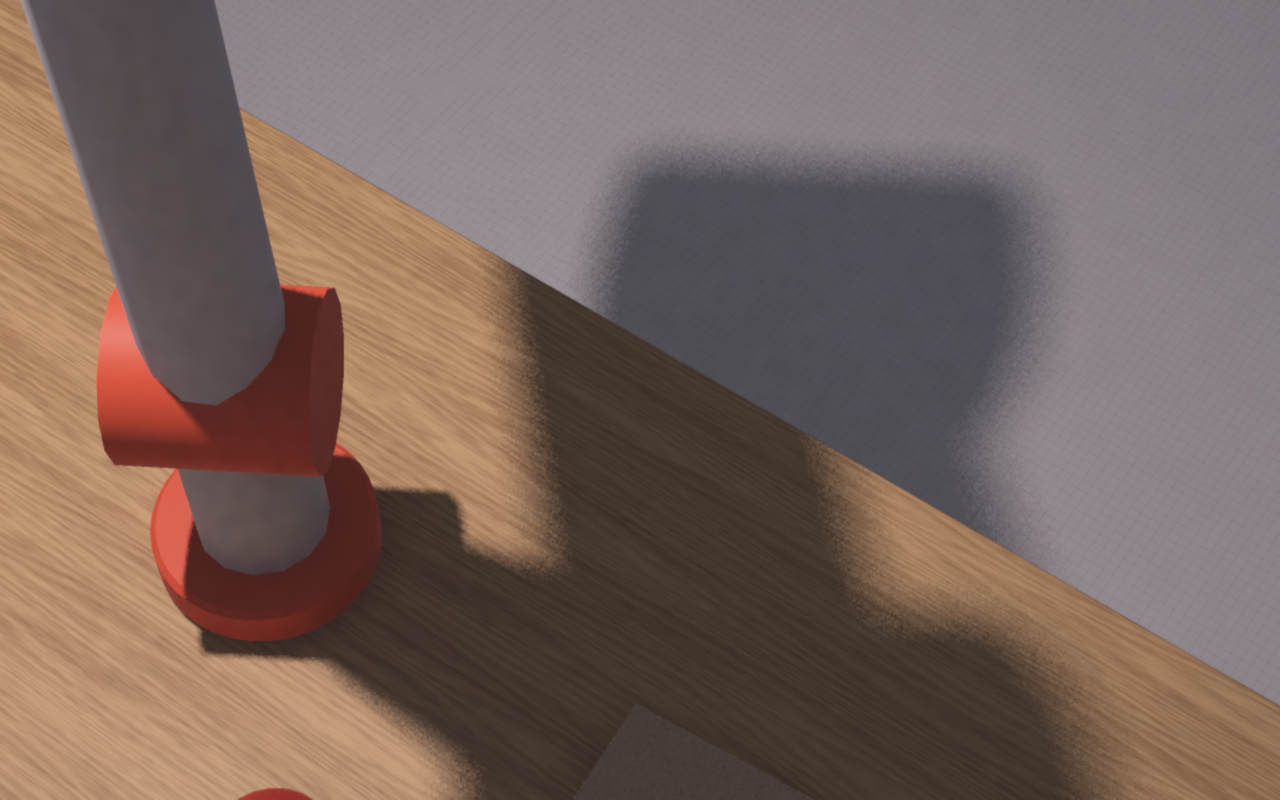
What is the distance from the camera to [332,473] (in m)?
1.435

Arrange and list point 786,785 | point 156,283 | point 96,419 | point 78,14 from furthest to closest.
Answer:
point 96,419
point 786,785
point 156,283
point 78,14

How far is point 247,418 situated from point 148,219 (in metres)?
0.171

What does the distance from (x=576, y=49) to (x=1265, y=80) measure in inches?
30.18

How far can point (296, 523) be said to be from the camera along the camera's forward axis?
1.367m

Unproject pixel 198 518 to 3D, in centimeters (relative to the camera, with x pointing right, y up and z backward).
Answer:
(-26.5, -7.1, -136.6)

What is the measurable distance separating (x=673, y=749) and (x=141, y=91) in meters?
0.528

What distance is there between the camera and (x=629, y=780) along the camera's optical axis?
1331 millimetres

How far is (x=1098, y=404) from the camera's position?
228.3 centimetres

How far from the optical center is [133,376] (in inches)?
48.71

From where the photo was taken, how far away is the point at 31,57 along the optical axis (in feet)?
5.512

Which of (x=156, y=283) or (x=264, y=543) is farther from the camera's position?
(x=264, y=543)

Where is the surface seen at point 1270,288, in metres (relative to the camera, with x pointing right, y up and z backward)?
(0.655, 0.116, -2.364)

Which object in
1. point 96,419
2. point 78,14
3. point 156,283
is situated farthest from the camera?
point 96,419

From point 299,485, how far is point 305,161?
358 millimetres

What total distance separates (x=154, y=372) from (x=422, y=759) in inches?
11.68

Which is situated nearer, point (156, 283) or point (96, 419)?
point (156, 283)

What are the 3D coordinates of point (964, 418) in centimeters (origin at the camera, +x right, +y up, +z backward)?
(32.4, -1.8, -227.4)

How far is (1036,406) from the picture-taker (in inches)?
89.85

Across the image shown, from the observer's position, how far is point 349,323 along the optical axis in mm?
1544

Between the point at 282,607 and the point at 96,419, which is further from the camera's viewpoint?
the point at 96,419

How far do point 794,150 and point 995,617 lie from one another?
1130 mm

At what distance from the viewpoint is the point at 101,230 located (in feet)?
3.736
